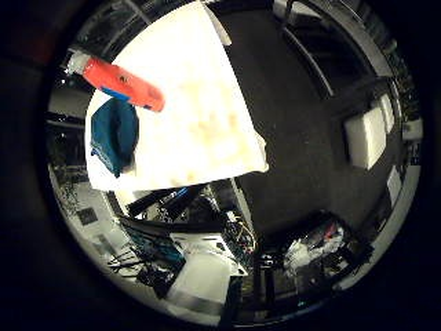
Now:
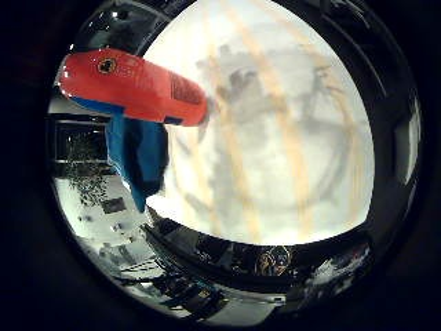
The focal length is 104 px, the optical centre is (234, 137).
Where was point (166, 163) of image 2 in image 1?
[136, 142]
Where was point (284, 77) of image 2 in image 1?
[200, 85]
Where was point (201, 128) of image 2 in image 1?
[160, 114]
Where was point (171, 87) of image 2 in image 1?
[147, 91]
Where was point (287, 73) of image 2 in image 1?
[202, 83]
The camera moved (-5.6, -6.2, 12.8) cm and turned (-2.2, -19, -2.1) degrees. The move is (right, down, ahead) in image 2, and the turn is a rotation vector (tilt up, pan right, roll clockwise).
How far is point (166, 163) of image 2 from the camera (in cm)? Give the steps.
Same point in image 1: (136, 142)
Lens distortion: too large to triangulate
Depth by eye: about 18.8 cm
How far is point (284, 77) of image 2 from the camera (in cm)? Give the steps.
Same point in image 1: (200, 85)
Lens distortion: too large to triangulate
Depth by eye: about 10.2 cm
